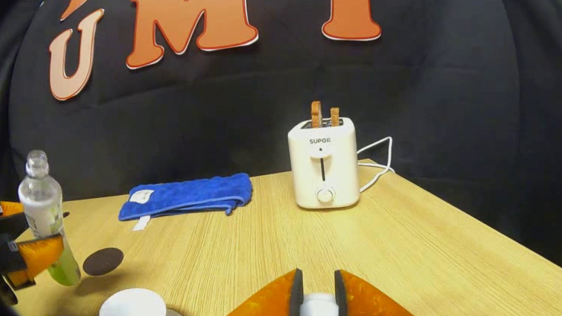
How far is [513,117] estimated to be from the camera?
0.411 metres

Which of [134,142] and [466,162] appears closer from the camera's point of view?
[466,162]

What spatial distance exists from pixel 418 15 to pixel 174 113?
0.776 meters

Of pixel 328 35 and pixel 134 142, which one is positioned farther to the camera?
pixel 134 142

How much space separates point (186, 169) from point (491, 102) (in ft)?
2.930

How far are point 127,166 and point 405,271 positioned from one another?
2.604 ft

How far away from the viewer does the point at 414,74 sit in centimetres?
60.5

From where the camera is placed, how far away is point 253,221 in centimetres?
46.6

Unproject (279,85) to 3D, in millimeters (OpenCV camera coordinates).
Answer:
(-7, -219, 629)

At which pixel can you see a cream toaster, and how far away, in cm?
(322,164), 43.3 cm

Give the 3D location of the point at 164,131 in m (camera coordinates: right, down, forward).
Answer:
(-0.344, -0.089, 0.657)

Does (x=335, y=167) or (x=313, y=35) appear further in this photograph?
(x=313, y=35)

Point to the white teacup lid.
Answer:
(320, 313)

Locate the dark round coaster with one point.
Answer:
[103, 261]

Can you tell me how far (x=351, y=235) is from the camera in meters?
0.355

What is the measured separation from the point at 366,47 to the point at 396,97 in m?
0.187

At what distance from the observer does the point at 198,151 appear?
27.03 inches

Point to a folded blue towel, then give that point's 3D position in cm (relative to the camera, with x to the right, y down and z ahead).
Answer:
[184,196], at (-24.1, 10.6, 56.8)

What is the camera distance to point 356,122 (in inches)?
26.59

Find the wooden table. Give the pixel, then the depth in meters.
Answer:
(435, 266), 0.229 meters

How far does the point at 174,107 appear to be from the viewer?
635 millimetres

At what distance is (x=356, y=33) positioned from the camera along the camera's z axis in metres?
0.564
